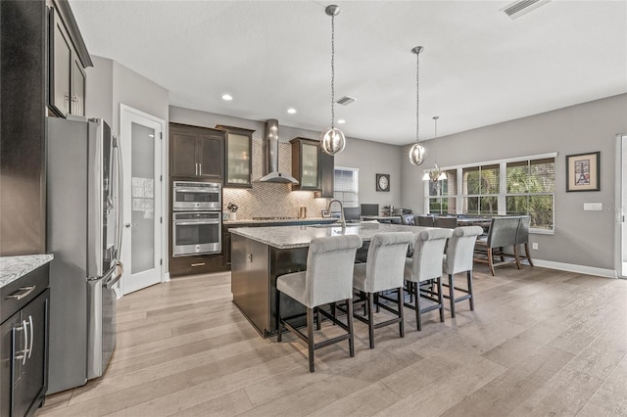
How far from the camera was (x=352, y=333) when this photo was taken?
2217 millimetres

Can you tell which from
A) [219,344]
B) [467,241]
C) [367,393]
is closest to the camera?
[367,393]

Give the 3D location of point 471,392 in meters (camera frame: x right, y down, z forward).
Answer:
(1.00, 1.16, 1.81)

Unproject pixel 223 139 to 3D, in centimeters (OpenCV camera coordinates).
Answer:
(-162, -125, 516)

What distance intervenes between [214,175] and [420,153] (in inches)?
133

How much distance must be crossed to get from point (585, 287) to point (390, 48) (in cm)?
430

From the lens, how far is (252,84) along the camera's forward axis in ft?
13.8

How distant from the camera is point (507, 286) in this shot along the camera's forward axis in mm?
4172

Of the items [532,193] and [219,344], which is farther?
[532,193]

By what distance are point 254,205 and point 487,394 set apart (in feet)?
15.9

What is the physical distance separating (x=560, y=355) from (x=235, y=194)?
5.05 m

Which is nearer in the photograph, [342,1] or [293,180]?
[342,1]

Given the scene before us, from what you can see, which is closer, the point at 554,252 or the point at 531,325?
the point at 531,325

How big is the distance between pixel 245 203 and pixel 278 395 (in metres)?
4.33

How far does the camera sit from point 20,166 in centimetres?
163

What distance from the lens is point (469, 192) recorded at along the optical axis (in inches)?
266

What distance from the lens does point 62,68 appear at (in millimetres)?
2014

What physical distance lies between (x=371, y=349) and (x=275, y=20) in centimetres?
310

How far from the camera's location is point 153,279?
420cm

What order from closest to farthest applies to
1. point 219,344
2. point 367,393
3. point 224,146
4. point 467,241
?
point 367,393 → point 219,344 → point 467,241 → point 224,146

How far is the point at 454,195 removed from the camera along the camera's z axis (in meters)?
7.07

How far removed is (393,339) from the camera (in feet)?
8.30

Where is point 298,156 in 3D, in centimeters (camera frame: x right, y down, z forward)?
(-33, -112, 613)
